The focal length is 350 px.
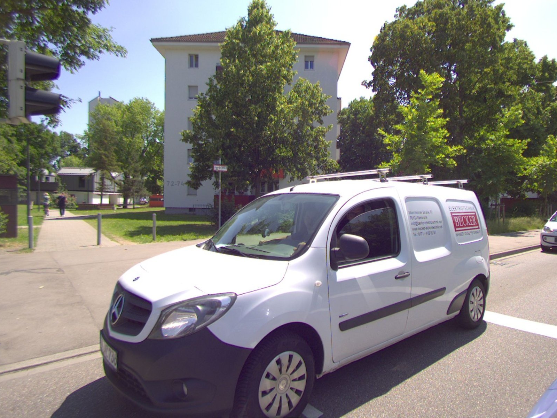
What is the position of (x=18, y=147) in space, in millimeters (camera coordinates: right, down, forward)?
(-38447, -8837, 52793)

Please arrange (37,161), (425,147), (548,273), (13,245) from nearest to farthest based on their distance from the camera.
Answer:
(548,273) < (13,245) < (425,147) < (37,161)

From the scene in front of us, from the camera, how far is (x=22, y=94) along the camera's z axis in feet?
11.9

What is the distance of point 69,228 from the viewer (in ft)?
54.1

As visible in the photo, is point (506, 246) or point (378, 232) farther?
point (506, 246)

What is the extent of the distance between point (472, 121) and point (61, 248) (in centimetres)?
2511

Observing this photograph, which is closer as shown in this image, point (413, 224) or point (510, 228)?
point (413, 224)

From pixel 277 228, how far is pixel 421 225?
149 centimetres

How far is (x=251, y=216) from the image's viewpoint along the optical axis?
154 inches

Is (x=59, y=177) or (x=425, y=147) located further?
(x=59, y=177)

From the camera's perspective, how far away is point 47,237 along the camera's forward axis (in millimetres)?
12940

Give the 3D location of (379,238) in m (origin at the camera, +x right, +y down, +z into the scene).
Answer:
(1.03, 0.28, 3.47)

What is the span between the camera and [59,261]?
7.88 meters

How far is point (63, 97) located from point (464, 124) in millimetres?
26235

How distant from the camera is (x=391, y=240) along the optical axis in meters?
3.54

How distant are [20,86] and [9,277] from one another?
13.3 feet

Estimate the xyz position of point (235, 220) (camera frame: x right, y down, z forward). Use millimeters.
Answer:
(-483, 122, 3983)

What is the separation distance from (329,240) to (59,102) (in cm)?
336

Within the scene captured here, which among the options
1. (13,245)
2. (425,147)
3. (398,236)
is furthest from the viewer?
(425,147)

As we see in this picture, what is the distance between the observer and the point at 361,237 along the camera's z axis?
3.41 m

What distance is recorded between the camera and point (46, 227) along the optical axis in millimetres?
16833

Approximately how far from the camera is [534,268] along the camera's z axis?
8.14 meters

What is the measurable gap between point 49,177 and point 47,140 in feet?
41.3
